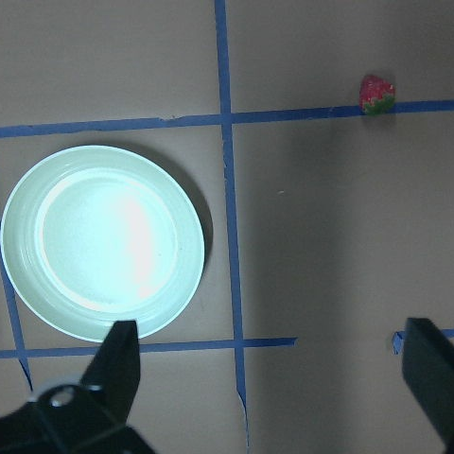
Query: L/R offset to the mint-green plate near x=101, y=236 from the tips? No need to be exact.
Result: Left 6 inches
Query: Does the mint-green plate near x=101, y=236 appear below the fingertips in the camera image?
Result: No
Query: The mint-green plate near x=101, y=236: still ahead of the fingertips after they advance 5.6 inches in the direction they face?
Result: Yes
